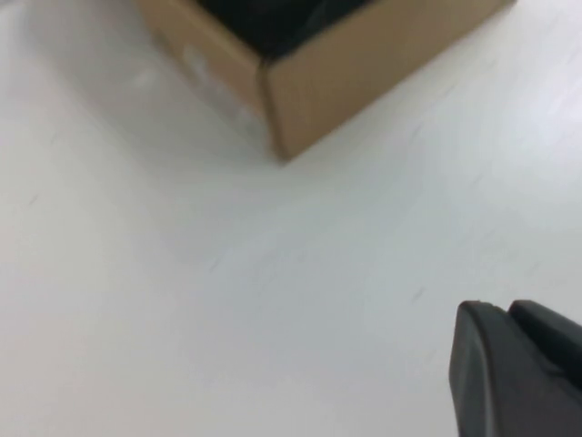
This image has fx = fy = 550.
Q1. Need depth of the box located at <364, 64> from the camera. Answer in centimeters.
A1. 45 cm

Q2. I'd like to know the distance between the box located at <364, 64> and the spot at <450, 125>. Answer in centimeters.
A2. 10 cm

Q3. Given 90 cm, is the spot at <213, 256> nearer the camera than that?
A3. yep

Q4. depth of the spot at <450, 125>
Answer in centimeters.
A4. 50 cm

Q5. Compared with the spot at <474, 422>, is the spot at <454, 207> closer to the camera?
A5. nope

